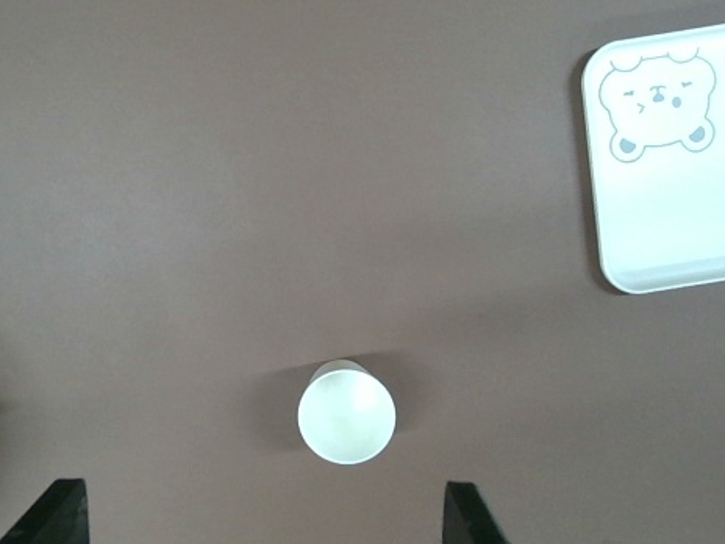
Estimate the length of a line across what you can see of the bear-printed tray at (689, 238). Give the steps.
Actual span ~ 22.2 cm
Edge pixels: (687, 31), (712, 281)
Span in the image = sqrt((712 - 687)**2 + (281 - 31)**2) = 251 px
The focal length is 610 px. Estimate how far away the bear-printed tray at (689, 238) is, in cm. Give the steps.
Distance = focal length * actual span / span in the image = 610 * 22.2 / 251 = 54.0 cm
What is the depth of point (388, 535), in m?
0.574
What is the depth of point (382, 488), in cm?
56.9
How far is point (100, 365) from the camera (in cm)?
55.8
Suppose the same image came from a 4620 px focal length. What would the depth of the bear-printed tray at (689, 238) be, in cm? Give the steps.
Distance = focal length * actual span / span in the image = 4620 * 22.2 / 251 = 408.6 cm
